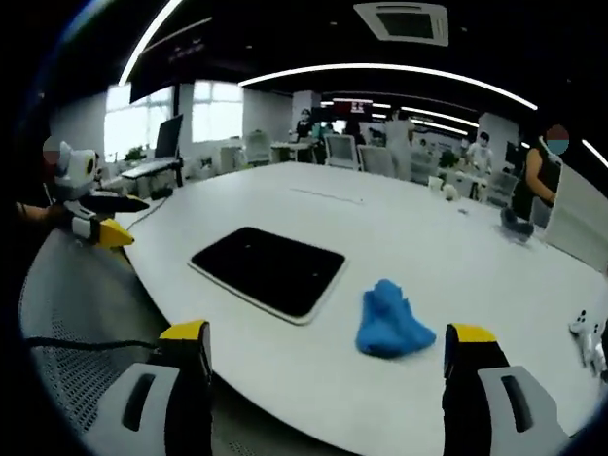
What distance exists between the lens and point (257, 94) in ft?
17.475

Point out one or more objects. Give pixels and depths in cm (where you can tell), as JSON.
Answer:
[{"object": "table", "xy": [453, 240], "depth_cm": 40.6}, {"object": "mirror", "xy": [269, 269]}, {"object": "cloth", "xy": [391, 320], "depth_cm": 18.9}]

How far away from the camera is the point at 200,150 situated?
4577mm

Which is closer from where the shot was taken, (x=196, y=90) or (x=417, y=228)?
(x=417, y=228)

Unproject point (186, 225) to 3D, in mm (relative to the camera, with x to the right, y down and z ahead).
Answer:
(-281, -9, 433)

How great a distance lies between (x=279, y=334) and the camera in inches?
7.74

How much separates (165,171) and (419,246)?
102.5 centimetres

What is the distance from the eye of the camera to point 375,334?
0.178 metres

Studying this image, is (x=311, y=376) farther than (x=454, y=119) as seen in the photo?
No

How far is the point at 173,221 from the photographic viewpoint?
0.452 metres

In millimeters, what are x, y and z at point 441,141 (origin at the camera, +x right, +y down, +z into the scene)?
(3334, -2203, 3935)

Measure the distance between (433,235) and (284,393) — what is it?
0.459 m

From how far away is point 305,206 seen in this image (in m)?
0.562

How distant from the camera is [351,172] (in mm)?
1124

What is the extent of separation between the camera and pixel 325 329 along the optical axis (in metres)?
0.206

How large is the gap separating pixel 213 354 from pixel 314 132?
4331 millimetres

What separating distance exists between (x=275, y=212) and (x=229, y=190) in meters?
0.300
